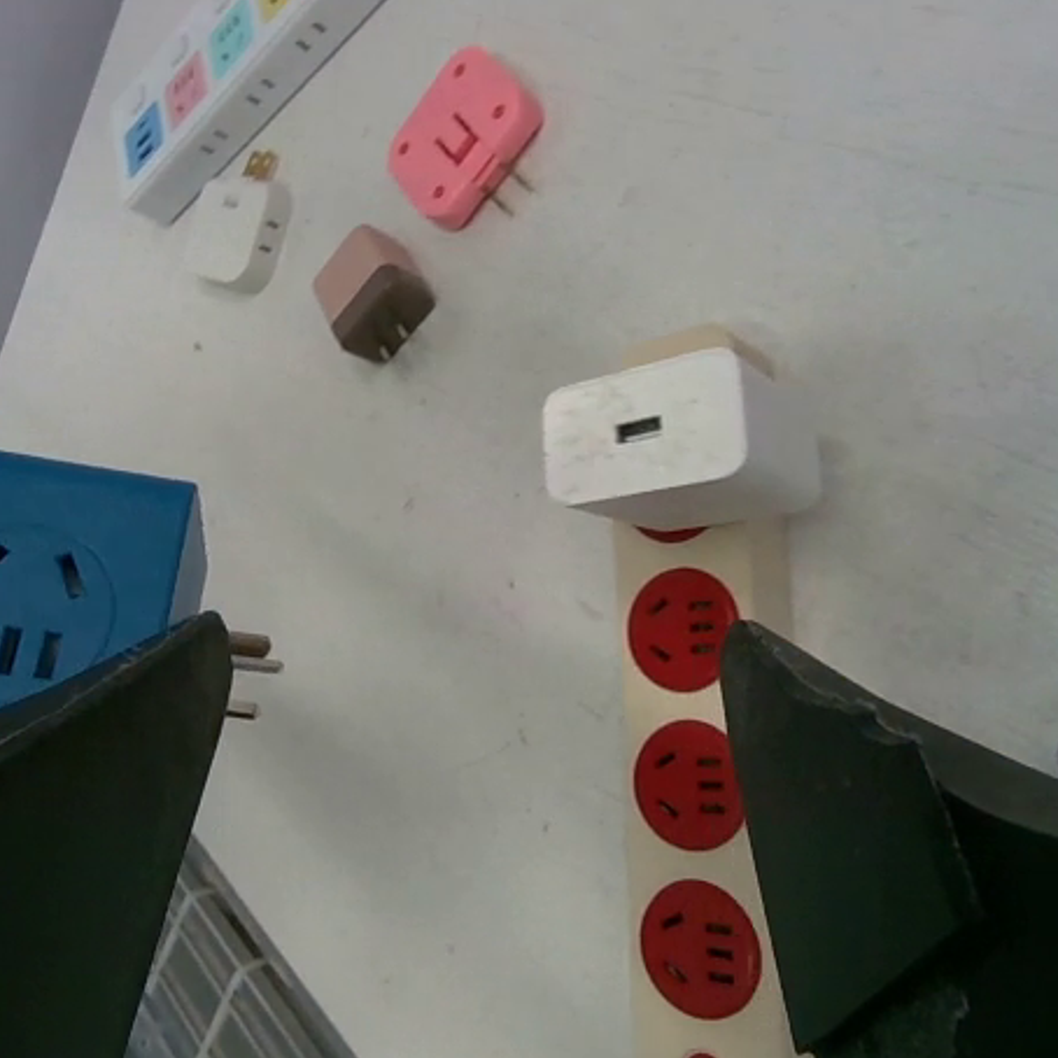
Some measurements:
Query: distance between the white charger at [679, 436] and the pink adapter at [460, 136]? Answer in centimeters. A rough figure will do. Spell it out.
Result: Twenty-three centimetres
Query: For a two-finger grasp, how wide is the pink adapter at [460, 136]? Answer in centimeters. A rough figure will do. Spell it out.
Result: Seven centimetres
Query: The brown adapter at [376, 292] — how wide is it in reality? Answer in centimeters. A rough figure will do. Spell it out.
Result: Five centimetres
